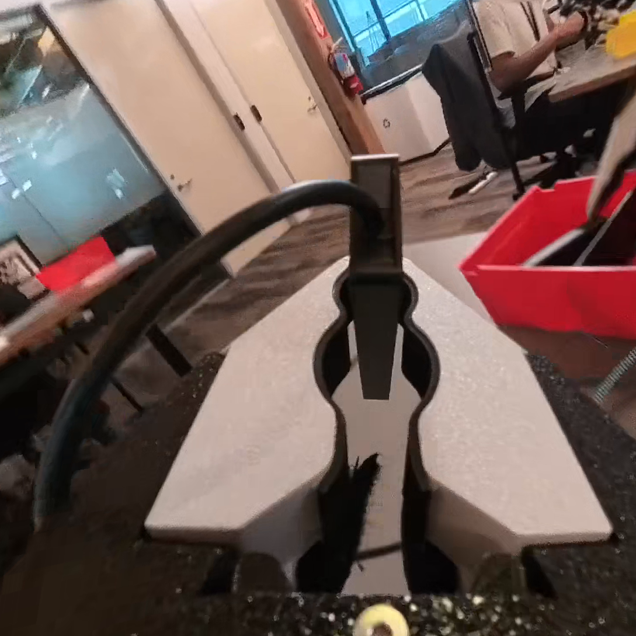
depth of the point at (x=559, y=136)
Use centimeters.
Somewhere near 202 centimeters.
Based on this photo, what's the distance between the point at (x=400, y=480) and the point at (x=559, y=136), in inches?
My estimate is 83 inches.
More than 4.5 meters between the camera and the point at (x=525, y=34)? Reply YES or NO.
NO
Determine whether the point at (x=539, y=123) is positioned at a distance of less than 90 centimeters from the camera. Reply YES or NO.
NO
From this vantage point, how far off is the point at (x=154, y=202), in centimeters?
Roughly 418 centimeters.
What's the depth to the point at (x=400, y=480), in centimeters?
Approximately 49 centimeters.
